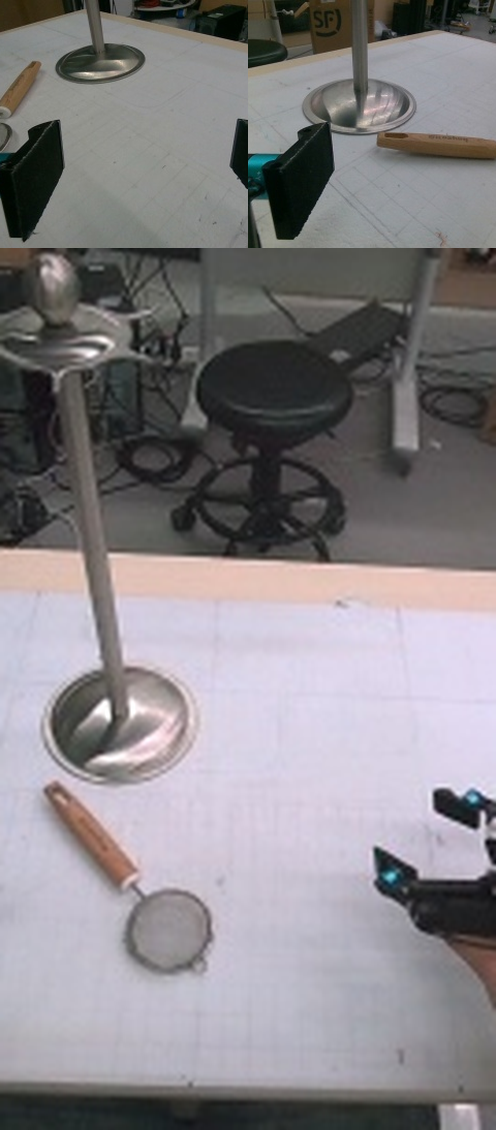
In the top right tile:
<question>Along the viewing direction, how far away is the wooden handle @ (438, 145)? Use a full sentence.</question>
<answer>The camera sees the wooden handle @ (438, 145) at a depth of 8.2 in.</answer>
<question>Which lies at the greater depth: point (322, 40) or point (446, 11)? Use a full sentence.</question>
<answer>Given point (322, 40) and point (446, 11), the farther one from the lens is point (446, 11).</answer>
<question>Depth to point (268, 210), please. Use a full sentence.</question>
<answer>Measured from the camera, point (268, 210) is 6.9 in away.</answer>
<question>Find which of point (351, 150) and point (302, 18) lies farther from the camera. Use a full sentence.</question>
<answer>Looking at point (351, 150) and point (302, 18), the one further back is point (302, 18).</answer>
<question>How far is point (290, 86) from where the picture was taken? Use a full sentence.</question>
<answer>Seen from the camera, point (290, 86) lies at a depth of 13.7 in.</answer>
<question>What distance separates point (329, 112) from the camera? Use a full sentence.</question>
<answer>The z-distance from the camera to point (329, 112) is 10.9 in.</answer>
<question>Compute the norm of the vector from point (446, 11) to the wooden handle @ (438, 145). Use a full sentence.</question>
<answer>In the real scene, point (446, 11) and the wooden handle @ (438, 145) are separated by 146.8 in, point to point.</answer>
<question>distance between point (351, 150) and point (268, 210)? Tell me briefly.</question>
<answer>Straight-line distance, point (351, 150) to point (268, 210): 3.4 in.</answer>
